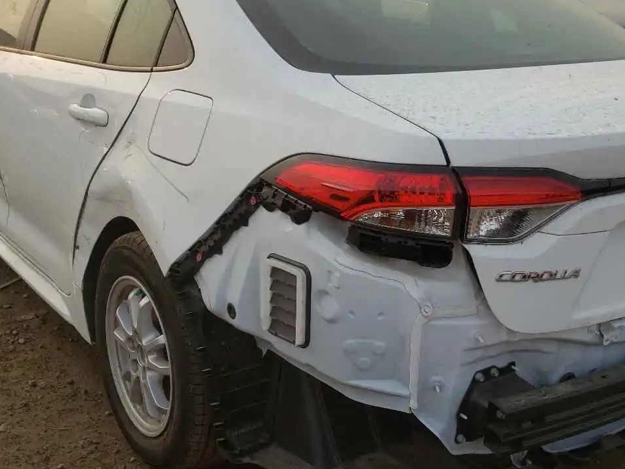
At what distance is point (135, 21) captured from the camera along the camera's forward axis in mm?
2601

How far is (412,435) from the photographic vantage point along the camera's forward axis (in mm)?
2021

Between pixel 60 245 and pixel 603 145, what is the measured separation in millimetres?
1937

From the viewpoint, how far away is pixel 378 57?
2.18 metres

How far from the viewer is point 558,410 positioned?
1.84 m

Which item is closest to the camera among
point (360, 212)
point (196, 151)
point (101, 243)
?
point (360, 212)

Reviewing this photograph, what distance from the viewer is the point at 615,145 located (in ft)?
6.00

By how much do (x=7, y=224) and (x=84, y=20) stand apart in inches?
40.4

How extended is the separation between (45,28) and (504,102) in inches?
75.7

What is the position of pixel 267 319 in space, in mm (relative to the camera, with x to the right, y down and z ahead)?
(-107, 202, 1945)

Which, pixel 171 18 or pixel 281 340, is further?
pixel 171 18

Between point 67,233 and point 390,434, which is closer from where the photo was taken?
point 390,434

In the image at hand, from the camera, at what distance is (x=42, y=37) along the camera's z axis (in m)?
3.09

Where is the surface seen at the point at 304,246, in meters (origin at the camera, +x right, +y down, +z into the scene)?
(-0.02, 0.03, 1.83)

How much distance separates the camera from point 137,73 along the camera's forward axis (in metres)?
2.48

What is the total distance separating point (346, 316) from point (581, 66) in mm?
1147

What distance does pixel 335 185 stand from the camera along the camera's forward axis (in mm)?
1777

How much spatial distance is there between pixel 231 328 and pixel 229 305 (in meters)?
0.17

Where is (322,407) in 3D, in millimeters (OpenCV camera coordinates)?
(25, 439, 2082)

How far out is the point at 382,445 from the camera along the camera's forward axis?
2.05 metres

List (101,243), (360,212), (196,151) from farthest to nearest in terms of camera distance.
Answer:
(101,243) > (196,151) > (360,212)

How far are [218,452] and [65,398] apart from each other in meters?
0.97
